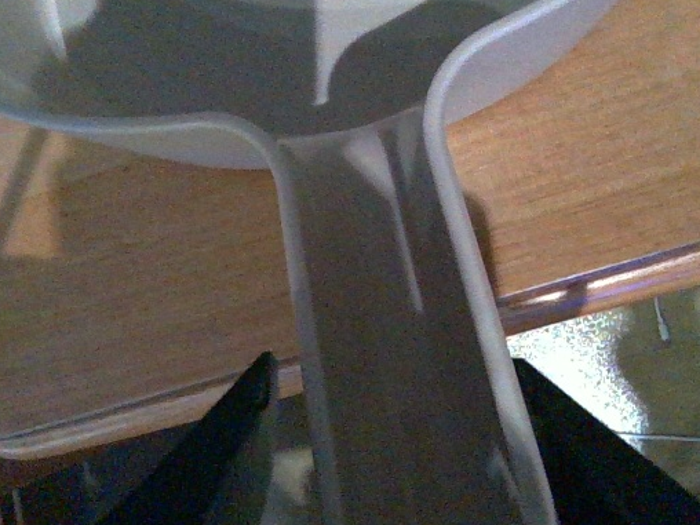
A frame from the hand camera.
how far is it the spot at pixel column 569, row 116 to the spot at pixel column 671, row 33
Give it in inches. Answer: 1.4 in
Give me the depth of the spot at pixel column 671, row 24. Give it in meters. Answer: 0.148 m
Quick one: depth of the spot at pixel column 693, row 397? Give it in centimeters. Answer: 63.5 cm
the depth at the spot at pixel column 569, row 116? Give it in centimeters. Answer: 15.0 cm
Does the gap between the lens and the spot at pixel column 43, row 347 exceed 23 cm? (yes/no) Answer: No
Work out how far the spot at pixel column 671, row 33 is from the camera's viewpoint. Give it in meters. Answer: 0.148 m
